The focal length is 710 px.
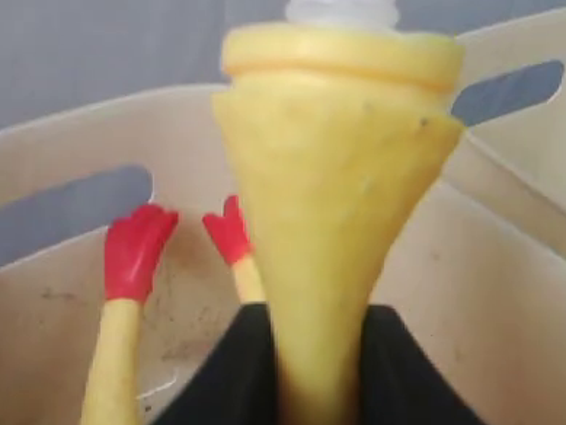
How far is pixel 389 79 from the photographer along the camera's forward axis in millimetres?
97

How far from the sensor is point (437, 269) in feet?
0.752

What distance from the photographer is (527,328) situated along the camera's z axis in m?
0.206

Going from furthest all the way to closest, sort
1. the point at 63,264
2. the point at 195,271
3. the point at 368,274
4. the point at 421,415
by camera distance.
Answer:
the point at 195,271 > the point at 63,264 > the point at 368,274 > the point at 421,415

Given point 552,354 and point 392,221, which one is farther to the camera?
point 552,354

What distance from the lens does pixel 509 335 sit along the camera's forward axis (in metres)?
0.212

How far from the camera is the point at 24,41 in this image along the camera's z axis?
0.351 metres

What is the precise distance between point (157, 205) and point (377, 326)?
0.173 m

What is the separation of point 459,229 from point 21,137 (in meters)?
0.139

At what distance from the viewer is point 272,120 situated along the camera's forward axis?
0.317ft

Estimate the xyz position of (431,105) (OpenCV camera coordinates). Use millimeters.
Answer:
(21, -15, 100)

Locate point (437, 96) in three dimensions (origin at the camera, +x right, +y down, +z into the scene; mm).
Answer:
(22, -17, 102)

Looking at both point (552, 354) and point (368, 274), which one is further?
point (552, 354)

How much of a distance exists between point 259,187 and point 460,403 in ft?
0.128

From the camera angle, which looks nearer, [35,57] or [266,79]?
[266,79]

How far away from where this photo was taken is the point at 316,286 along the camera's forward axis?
0.102 meters

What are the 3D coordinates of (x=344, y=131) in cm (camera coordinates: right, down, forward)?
(0.8, -1.1, 9.4)

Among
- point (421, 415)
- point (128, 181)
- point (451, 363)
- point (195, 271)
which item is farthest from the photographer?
point (128, 181)

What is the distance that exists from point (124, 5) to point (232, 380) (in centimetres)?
31.2

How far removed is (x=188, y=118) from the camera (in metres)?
0.257

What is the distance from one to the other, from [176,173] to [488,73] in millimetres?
150

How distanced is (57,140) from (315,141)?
16.0 cm

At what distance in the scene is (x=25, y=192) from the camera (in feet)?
0.771
